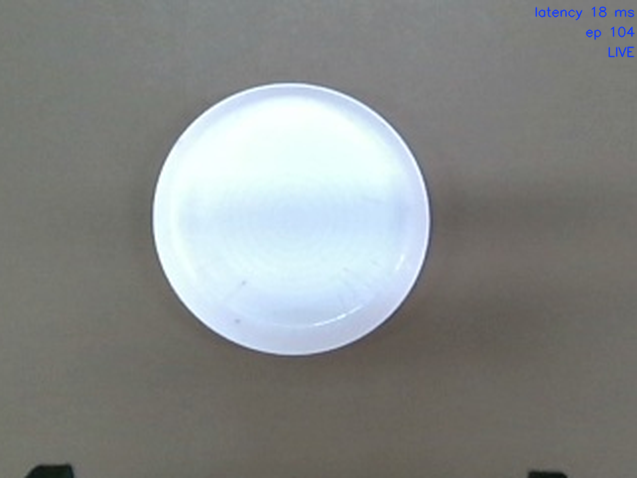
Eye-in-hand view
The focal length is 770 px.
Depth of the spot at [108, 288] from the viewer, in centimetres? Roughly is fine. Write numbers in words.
Fifty-five centimetres

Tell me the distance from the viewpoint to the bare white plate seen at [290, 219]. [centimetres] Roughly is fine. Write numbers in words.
Fifty-three centimetres

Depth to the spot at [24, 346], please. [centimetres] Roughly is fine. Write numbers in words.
Fifty-six centimetres

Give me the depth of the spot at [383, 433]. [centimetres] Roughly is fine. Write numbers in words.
Fifty-six centimetres

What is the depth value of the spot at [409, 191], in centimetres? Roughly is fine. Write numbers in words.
Fifty-one centimetres

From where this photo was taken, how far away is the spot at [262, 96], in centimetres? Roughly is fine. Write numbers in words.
Fifty-one centimetres

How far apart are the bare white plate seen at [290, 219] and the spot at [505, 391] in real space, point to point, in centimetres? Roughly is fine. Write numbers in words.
Twenty centimetres

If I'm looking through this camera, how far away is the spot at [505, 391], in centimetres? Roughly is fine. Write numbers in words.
Fifty-five centimetres

